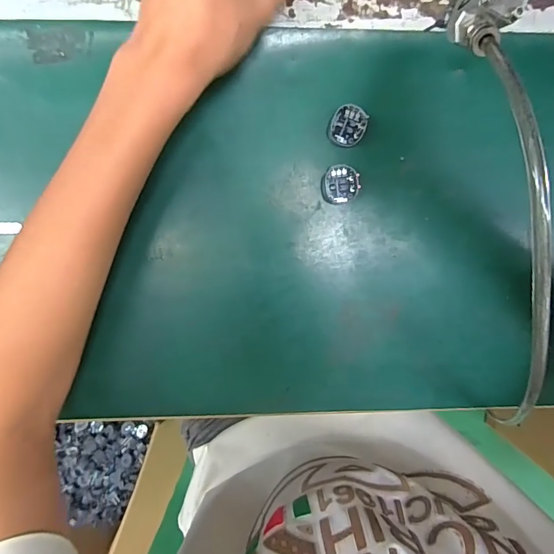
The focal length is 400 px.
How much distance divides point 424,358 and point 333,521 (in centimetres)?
13.8

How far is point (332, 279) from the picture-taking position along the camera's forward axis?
313 millimetres

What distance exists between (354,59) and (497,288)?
20.7 centimetres

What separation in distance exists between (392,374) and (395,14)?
274 millimetres

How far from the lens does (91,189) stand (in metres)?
0.221

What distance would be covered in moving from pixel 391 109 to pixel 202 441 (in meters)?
0.445

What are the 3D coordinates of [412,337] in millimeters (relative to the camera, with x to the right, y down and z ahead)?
(108, 48, 317)

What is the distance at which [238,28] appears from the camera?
8.97 inches

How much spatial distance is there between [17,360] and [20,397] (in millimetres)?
22

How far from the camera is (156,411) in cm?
31.1

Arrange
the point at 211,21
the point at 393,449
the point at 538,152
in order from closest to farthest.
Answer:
1. the point at 538,152
2. the point at 211,21
3. the point at 393,449

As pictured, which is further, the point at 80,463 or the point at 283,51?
the point at 80,463

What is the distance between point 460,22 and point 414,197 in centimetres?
14.0

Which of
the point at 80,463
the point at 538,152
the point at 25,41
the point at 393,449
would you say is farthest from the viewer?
the point at 80,463

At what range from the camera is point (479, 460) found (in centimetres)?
31.8

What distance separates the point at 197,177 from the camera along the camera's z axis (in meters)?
0.292

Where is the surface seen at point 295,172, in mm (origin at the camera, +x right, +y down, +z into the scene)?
(14, -80, 303)

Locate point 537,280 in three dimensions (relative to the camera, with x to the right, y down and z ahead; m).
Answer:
(0.106, 0.001, 0.160)

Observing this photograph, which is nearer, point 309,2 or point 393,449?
point 309,2

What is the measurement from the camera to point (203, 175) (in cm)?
29.2

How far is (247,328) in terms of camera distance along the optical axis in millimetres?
318

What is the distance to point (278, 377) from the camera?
1.046 ft

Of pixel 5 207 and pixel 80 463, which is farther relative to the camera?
pixel 80 463
